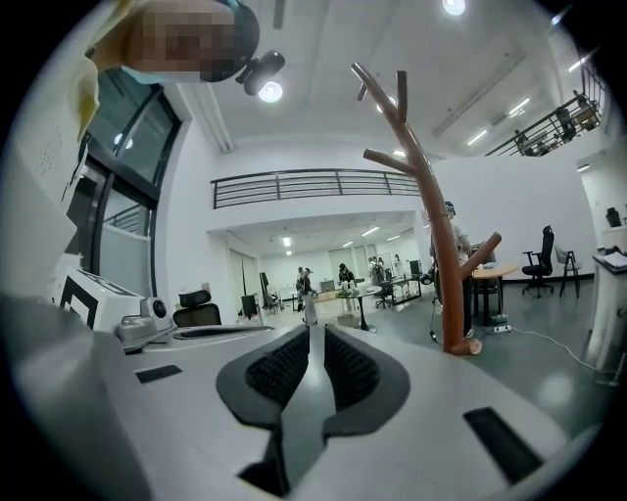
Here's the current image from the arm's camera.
camera to the spot at (389, 171) distance pls
Report lengths in feet. Return JSON.
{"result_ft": 13.9}
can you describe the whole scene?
a wide fisheye shot shows a big white indoor space with desks, chairs and several people in the background, plus an upper level with dark railings. a brown pole with stubby branches stands right of centre, and a gripper with dark textured jaws fills the bottom. someone with a blurred-out face leans in at the top left, near tall dark-framed windows.
Guess how far the point at (435, 230) is from the lens. Report lengths in feet. Return JSON.
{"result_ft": 0.6}
Give me the depth of the spot at (342, 209). Report lengths in feet. Return JSON.
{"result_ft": 11.9}
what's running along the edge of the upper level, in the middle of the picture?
a dark railing
Is it the spot at (224, 151) or the spot at (361, 148) that's farther from the camera? Return JSON.
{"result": "spot at (361, 148)"}
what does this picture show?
it's a fisheye view over a gripper's dark jaws, looking out at a bright open office with a brown branching pole standing in front.
